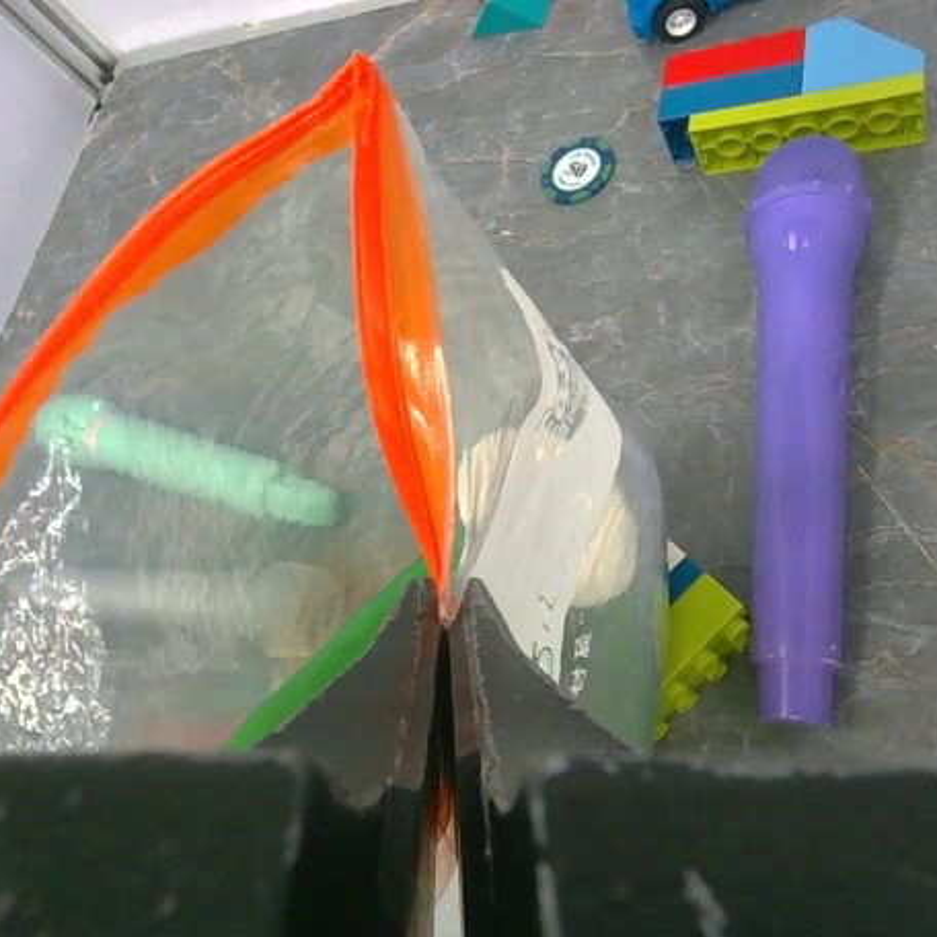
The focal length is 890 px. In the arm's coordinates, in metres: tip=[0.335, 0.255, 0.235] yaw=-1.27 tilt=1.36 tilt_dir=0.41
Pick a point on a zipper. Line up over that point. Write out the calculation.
Zipper: at (401, 350)
Going straight down, the gripper lands at: (726, 771)
Offset right in the image ≈ 0.014 m (measured in the arm's xy plane; from this camera angle, the point appears left of the landing spot)
Offset up in the image ≈ 0.021 m
Image right, in the arm's axes = (cos(yaw), sin(yaw)) = (cos(-1.27), sin(-1.27)) = (0.296, -0.955)
Image up, in the arm's axes = (-sin(yaw), cos(yaw)) = (0.955, 0.296)
Move = offset right · image right + offset up · image up = 0.014 · (0.296, -0.955) + 0.021 · (0.955, 0.296) = (0.024, -0.007) m
Goal = tip + move = (0.335, 0.255) + (0.024, -0.007) = (0.359, 0.248) m
Distance to move = √(0.024² + (-0.007)²) = 0.025 m
Lined up to begin with (within 0.02 m)? 0.025 ≥ 0.02, so no
